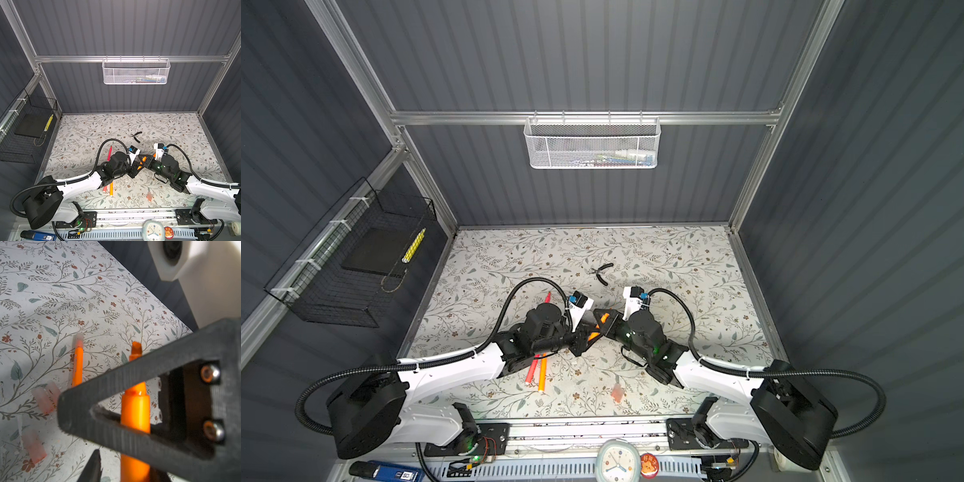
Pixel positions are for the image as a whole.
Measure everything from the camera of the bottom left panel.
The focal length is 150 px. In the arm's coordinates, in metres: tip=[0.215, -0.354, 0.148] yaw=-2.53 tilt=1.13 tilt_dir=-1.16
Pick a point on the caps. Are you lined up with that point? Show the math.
Caps: pixel (46, 397)
Where the gripper would land if it went straight down: (81, 472)
Error right in the picture ≈ -0.065 m
Error up in the picture ≈ 0.085 m
Picture right, in the arm's axes = (cos(yaw), sin(yaw)) = (cos(-2.53), sin(-2.53)) = (-0.819, -0.574)
Picture up, in the arm's axes = (-sin(yaw), cos(yaw)) = (0.574, -0.819)
Move = error right · picture right + error up · picture up = -0.065 · (-0.819, -0.574) + 0.085 · (0.574, -0.819) = (0.102, -0.032) m
New position = tip + move = (0.215, -0.354) + (0.102, -0.032) = (0.317, -0.386) m
Distance to move = √(0.102² + (-0.032)²) = 0.107 m
Lined up (within 0.02 m)? 0.107 ≥ 0.02, so no
